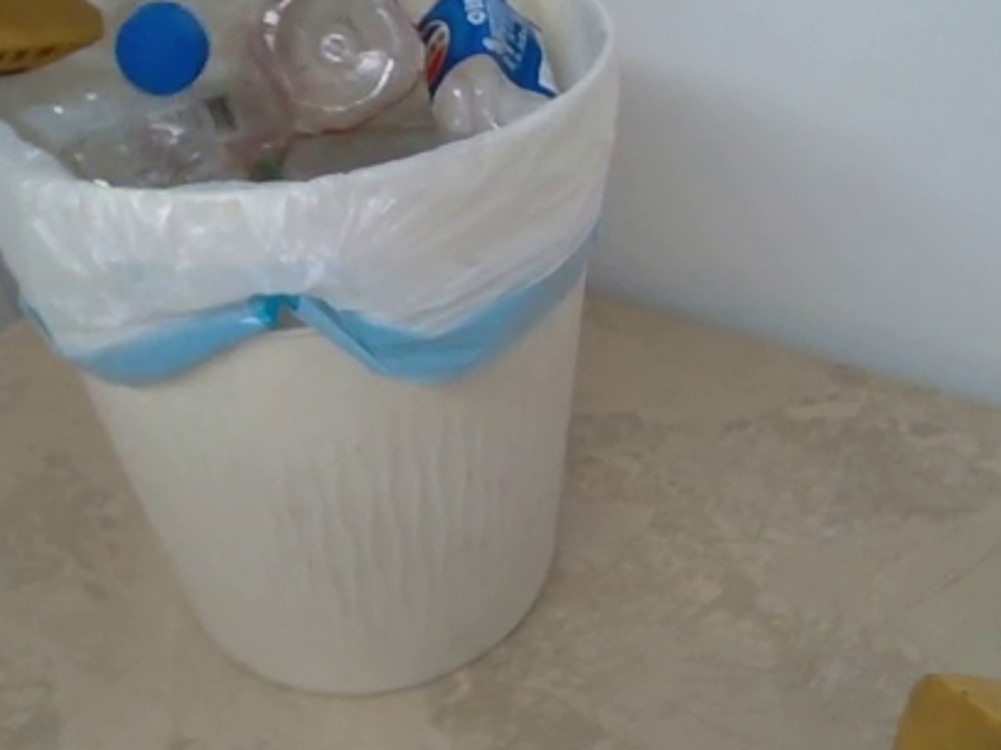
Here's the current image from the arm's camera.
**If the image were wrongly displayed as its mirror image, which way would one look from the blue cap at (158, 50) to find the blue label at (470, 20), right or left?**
left

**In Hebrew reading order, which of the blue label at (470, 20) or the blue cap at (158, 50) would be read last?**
the blue cap

